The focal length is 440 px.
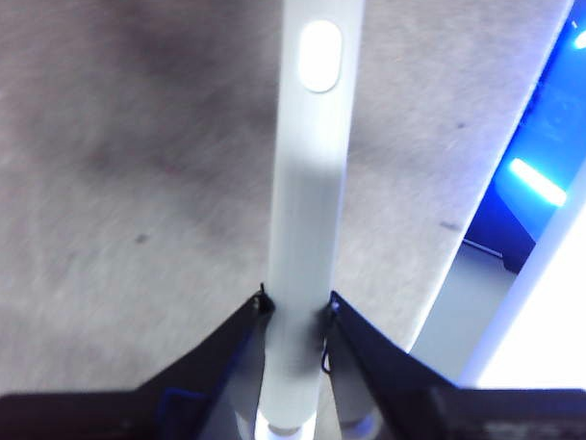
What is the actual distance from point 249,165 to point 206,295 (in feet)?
0.252

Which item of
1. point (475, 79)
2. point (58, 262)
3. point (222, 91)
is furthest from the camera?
point (58, 262)

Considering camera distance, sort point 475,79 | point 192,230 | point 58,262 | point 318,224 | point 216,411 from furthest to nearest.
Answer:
point 58,262, point 192,230, point 475,79, point 318,224, point 216,411

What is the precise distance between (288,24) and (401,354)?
0.262 ft

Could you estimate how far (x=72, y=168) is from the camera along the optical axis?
0.234m

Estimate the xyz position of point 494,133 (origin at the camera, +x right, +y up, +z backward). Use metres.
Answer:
(0.089, 0.038, -0.193)

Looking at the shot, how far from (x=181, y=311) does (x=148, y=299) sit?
0.020m

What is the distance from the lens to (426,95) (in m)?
0.194

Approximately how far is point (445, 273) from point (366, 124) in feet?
0.271

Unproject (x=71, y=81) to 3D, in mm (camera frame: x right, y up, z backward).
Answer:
(-111, 70, -221)

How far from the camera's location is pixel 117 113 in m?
0.221

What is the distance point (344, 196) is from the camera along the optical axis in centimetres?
21.2

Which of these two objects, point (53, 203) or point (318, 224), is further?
point (53, 203)

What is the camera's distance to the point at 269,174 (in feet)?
0.708

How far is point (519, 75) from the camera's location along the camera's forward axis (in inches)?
7.29

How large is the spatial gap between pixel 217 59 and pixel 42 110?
9.9 cm

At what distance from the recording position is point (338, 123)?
0.353ft

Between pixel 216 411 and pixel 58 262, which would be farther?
pixel 58 262

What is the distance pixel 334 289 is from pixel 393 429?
153mm

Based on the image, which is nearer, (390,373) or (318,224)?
(390,373)

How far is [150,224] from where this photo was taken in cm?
23.5

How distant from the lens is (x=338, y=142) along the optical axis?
109 mm

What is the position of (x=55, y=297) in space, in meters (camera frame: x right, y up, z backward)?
(-0.139, -0.046, -0.258)
